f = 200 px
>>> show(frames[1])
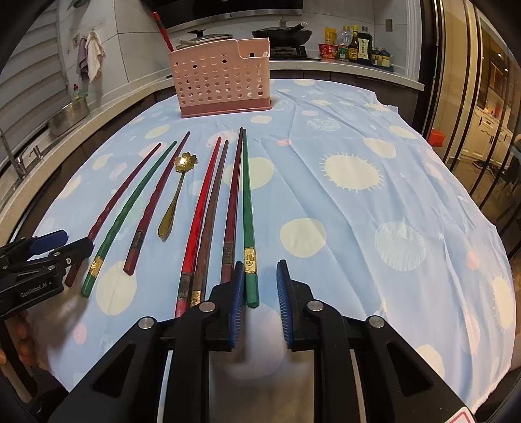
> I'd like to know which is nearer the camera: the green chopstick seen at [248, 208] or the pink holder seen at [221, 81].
green chopstick
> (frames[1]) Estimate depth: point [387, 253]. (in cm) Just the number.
13
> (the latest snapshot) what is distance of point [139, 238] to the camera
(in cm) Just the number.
15
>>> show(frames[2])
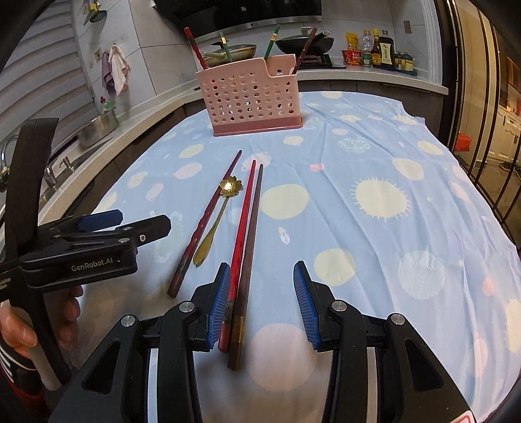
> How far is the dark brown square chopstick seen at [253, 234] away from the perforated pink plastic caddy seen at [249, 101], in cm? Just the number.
27
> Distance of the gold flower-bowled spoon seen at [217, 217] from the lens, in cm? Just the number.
21
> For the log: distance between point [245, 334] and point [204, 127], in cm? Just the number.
46
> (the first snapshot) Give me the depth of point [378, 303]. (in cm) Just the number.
10
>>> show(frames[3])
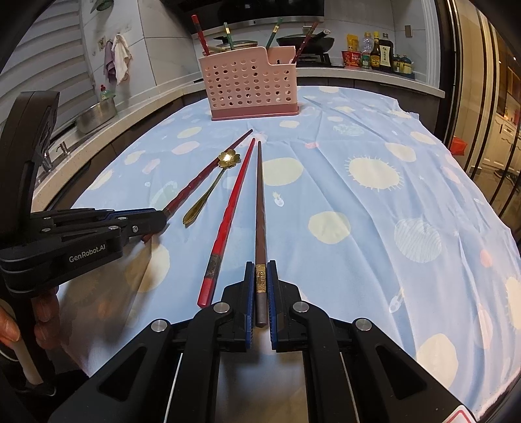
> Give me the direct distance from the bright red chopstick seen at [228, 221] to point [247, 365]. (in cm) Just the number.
11
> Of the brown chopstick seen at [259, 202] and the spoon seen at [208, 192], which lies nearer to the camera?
brown chopstick
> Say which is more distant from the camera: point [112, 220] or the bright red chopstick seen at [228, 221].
bright red chopstick seen at [228, 221]
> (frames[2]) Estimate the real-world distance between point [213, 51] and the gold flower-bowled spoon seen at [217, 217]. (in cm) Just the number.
145
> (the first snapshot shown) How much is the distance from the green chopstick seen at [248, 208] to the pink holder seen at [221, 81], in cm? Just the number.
27
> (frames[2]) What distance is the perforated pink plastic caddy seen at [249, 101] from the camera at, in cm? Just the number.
32
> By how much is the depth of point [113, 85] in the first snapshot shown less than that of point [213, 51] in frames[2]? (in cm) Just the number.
38
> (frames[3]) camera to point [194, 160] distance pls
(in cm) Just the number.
26
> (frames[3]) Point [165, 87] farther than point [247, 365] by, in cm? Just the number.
72
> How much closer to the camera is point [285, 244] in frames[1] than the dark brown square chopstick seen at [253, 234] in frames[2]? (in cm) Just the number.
5
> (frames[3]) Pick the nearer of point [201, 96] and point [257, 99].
point [257, 99]
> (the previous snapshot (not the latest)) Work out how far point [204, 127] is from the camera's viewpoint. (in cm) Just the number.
45
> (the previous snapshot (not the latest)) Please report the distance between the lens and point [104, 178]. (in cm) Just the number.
44
